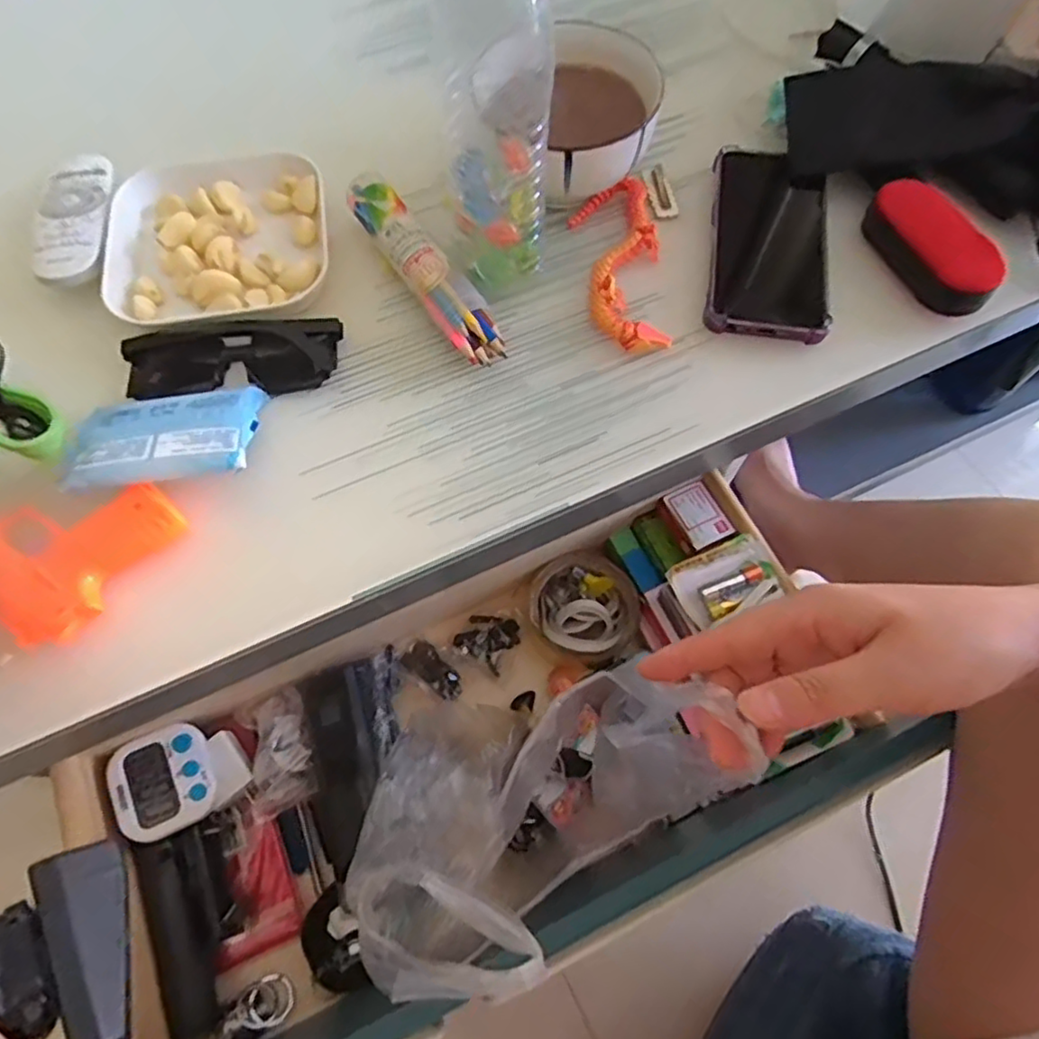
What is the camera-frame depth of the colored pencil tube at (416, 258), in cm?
43.3
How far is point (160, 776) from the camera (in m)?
0.47
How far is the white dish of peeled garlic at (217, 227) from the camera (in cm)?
45.7
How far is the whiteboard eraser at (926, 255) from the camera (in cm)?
42.8
